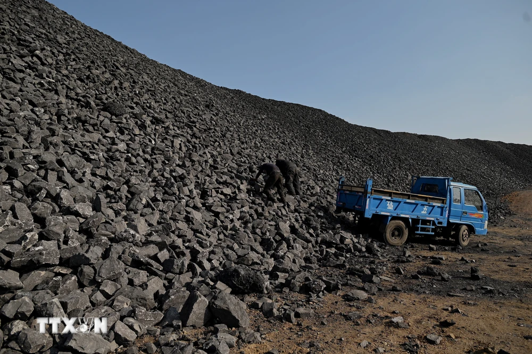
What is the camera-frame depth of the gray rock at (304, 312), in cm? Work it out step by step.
Edge pixels: (294, 312), (314, 312)
Actual span parallel to the image plane ≈ 32.0 cm
Span in the image = 314 − 294 = 20 px
Focal length ≈ 310 px
Depth = focal length × actual span ÷ span in the image = 310 × 32.0 ÷ 20 = 496.0 cm
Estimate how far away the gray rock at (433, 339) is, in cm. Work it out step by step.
Edge pixels: (424, 337), (441, 341)
Actual span parallel to the image plane ≈ 23.5 cm
Span in the image = √((441 − 424)² + (341 − 337)²) = 17 px
Depth = focal length × actual span ÷ span in the image = 310 × 23.5 ÷ 17 = 428.5 cm
